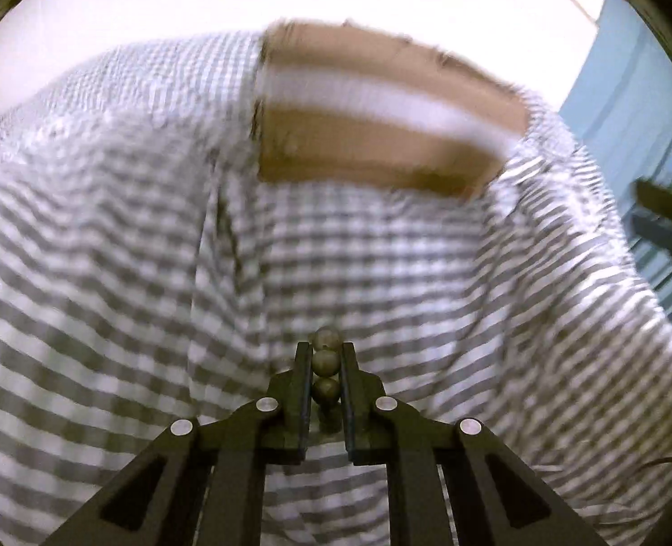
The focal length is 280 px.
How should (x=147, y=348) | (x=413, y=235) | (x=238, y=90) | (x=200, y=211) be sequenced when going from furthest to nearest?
(x=238, y=90) → (x=413, y=235) → (x=200, y=211) → (x=147, y=348)

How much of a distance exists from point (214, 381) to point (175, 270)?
0.238ft

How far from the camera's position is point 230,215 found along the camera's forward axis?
209 mm

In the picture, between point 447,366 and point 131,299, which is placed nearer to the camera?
point 131,299

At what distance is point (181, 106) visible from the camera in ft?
0.906

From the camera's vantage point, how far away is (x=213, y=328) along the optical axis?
155mm

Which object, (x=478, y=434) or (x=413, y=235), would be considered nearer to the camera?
(x=478, y=434)

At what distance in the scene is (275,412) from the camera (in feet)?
0.246

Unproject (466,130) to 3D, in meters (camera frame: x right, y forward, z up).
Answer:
(0.134, 0.233, 0.145)

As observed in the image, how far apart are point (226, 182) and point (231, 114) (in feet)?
0.471

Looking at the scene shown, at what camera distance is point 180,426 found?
0.063 meters

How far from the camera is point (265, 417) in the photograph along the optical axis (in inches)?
2.82

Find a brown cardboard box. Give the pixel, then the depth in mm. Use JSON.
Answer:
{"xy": [379, 121], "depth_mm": 219}

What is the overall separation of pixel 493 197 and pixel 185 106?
1.367 feet

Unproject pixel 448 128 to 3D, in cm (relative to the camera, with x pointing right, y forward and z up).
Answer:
(11.1, 23.0, 14.3)

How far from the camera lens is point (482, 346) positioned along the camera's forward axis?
199 mm

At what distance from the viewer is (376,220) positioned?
24.3 centimetres

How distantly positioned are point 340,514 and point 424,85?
324 mm
